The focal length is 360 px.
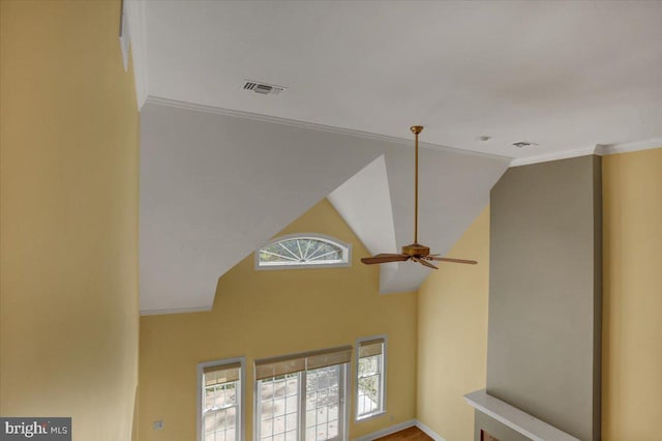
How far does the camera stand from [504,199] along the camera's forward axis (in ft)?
16.3

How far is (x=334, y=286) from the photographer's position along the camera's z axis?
5793 millimetres

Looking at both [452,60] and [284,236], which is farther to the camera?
[284,236]

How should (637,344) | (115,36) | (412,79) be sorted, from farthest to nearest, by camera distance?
(637,344)
(412,79)
(115,36)

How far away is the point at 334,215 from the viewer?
5680 millimetres

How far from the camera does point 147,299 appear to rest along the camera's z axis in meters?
4.30

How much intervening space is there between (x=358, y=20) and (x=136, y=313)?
3272mm

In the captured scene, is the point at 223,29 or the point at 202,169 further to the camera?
the point at 202,169

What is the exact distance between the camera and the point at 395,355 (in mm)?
6473

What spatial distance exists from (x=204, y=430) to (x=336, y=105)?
4.63 m

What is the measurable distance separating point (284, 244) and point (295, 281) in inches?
22.4

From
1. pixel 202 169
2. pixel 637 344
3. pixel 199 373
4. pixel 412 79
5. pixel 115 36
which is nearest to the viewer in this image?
pixel 115 36

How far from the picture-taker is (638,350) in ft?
12.5

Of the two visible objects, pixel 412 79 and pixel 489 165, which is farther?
pixel 489 165

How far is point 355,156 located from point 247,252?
157cm

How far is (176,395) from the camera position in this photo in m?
4.71

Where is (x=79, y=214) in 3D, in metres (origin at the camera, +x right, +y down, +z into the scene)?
(-0.57, -0.01, 0.83)

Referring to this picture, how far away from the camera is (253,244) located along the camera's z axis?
3941 mm

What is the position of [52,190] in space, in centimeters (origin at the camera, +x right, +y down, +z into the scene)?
(-49, -5, 64)

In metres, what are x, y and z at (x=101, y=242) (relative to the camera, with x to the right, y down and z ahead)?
(-0.71, 0.07, 1.13)

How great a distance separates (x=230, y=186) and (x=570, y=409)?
449 cm

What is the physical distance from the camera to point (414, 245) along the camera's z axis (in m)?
2.90

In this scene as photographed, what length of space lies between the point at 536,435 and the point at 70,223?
16.7ft
